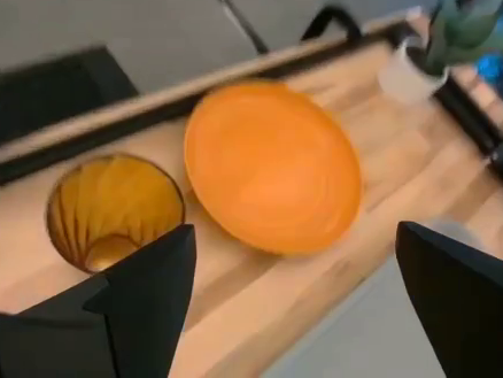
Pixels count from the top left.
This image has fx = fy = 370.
Query: Along the line the hand is pointing, how far ahead of the fingertips does the plate @ (272, 164) lie? In mm, please.
Result: About 390 mm
